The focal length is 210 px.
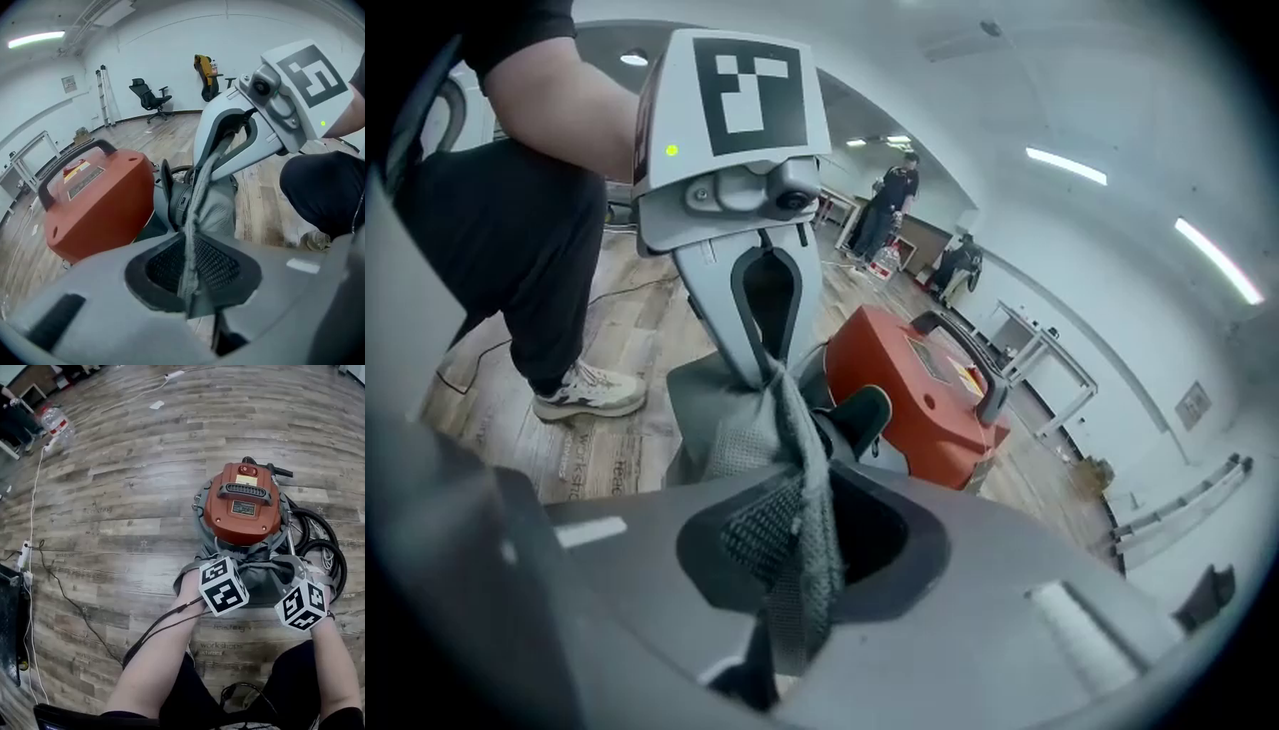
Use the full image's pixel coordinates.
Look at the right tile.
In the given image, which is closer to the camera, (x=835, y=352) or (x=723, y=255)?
(x=723, y=255)

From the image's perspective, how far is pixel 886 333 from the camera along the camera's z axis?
191mm

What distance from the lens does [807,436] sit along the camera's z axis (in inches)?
4.55

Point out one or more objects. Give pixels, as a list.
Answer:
- white shoe [585,388]

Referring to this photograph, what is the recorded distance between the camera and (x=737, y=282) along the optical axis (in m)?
0.119

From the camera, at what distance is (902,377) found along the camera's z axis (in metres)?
0.148

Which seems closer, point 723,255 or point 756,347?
point 723,255

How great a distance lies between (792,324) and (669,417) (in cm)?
47.5

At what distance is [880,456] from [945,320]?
0.589ft

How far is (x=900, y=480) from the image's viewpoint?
0.080 m

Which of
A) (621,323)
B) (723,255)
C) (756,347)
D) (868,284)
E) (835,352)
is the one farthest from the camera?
(868,284)

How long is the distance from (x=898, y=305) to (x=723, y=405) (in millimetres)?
2327

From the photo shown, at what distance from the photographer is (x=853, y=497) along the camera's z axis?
79 mm

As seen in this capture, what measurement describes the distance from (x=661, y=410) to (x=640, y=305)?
0.442 meters

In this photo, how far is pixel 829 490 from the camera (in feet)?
0.303

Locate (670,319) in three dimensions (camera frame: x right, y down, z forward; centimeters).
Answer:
(-52.1, -12.9, 65.2)

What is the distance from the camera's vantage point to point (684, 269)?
9.7cm

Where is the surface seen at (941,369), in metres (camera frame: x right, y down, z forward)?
(0.126, 0.012, 0.213)
